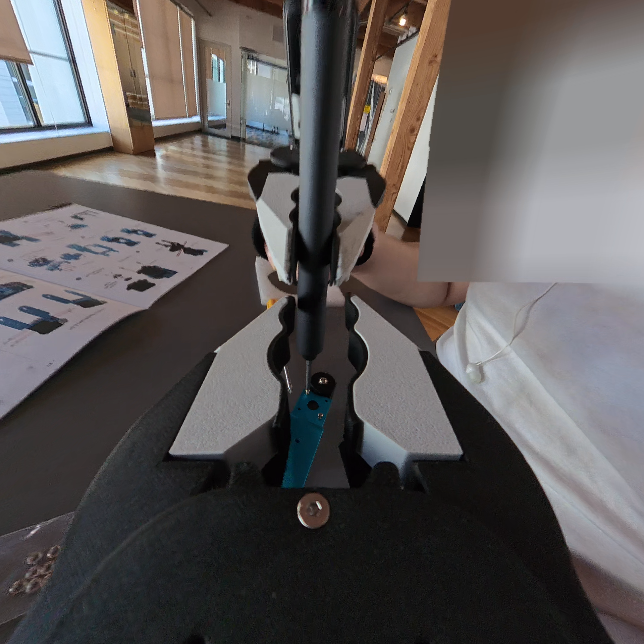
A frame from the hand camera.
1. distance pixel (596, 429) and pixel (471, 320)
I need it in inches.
roughly 5.8 in
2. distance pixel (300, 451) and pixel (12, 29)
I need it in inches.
roughly 226.4 in
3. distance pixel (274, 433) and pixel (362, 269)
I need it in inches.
roughly 12.7 in
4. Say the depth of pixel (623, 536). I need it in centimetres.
roughly 17.3 cm
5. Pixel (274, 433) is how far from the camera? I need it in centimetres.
roughly 7.1 cm
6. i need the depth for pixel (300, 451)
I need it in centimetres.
roughly 16.1 cm
